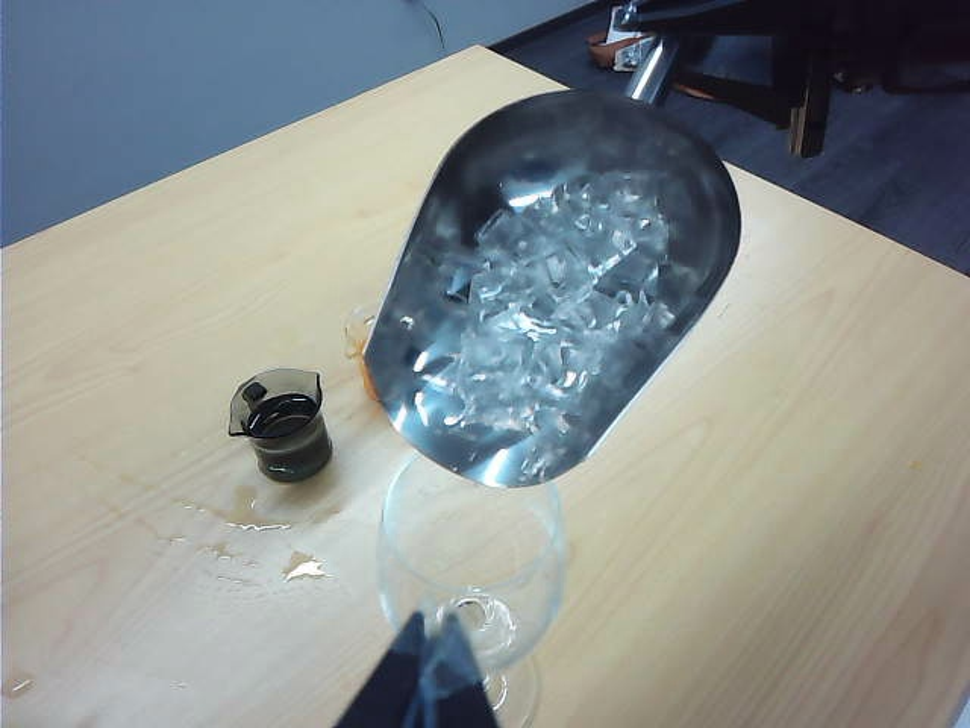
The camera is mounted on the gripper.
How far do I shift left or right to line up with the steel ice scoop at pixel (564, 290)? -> Just about 1.3 inches right.
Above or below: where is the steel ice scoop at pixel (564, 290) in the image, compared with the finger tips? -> The steel ice scoop at pixel (564, 290) appears above the finger tips in the image.
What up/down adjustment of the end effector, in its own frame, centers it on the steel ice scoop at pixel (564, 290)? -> Shift 1.0 inches down.
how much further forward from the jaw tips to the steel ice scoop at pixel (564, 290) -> About 7.2 inches, forward only.
